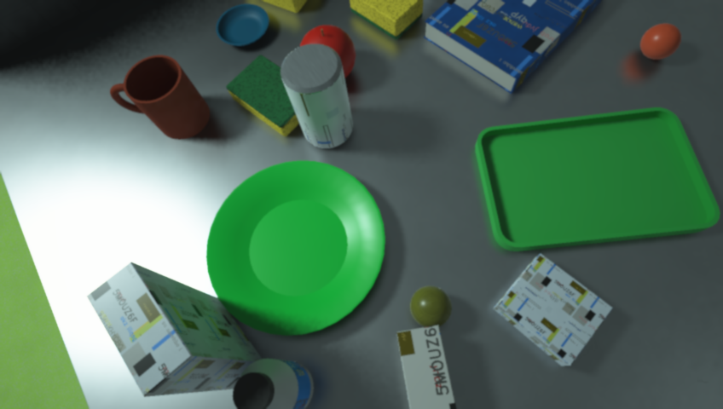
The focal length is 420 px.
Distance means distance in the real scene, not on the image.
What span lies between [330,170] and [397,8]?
255mm

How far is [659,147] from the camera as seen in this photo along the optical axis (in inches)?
19.62

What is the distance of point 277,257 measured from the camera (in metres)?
0.487

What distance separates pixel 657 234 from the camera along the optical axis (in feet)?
1.490

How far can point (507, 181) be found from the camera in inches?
19.63

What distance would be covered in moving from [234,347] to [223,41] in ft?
1.430

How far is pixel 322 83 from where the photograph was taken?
0.429 meters

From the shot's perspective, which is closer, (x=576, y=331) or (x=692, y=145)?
(x=576, y=331)

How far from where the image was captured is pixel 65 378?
111.9 cm

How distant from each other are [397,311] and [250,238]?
19.4 centimetres

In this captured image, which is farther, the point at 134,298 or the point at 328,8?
the point at 328,8

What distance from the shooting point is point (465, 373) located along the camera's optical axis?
16.80 inches

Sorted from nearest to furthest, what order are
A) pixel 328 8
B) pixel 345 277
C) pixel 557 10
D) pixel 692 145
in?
pixel 345 277
pixel 692 145
pixel 557 10
pixel 328 8

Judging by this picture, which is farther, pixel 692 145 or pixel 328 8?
pixel 328 8

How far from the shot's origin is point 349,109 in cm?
50.6

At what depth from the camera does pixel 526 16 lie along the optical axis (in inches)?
21.91

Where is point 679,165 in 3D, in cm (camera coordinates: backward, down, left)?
(-48.8, -4.5, -37.3)

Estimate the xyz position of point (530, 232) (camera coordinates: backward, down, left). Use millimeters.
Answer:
(-473, 31, -192)

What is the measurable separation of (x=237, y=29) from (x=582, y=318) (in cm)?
59.4

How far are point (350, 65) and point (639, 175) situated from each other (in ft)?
1.227

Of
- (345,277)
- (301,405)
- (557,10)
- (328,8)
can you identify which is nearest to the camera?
(301,405)

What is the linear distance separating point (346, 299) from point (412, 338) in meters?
0.085

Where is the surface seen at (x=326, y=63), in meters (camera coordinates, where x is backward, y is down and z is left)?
(-0.439, -0.149, 0.036)
